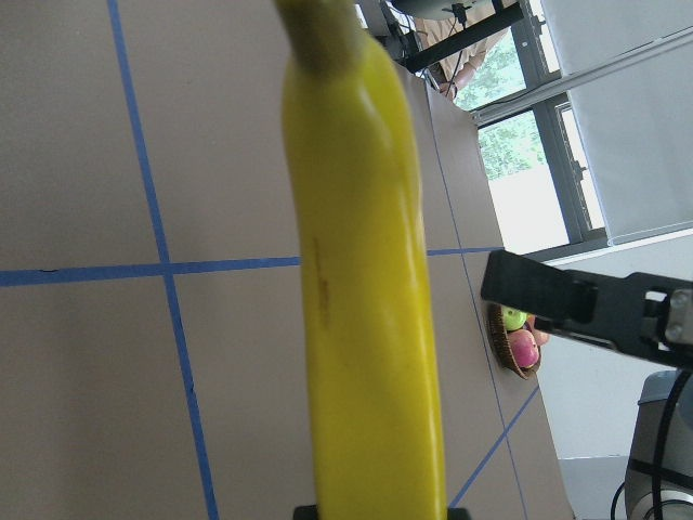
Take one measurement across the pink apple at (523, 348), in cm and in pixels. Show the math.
Actual span ≈ 8.9 cm
Edge pixels: (518, 331), (530, 367)
Span in the image = √((530 - 518)² + (367 - 331)²) = 38 px
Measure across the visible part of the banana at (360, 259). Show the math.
Actual span ≈ 3.0 cm
Edge pixels: (301, 265), (424, 254)
Span in the image = √((424 - 301)² + (265 - 254)²) = 123 px
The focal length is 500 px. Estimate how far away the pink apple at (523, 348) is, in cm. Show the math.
Distance = focal length × actual span / span in the image = 500 × 8.9 / 38 = 117.1 cm
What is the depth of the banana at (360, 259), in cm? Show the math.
Distance = focal length × actual span / span in the image = 500 × 3.0 / 123 = 12.2 cm
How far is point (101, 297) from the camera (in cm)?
36.7
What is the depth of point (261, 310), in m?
0.510
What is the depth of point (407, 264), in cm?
11.9
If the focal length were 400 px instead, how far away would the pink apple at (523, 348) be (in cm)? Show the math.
Distance = focal length × actual span / span in the image = 400 × 8.9 / 38 = 93.7 cm
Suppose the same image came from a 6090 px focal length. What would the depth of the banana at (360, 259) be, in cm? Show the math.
Distance = focal length × actual span / span in the image = 6090 × 3.0 / 123 = 148.5 cm
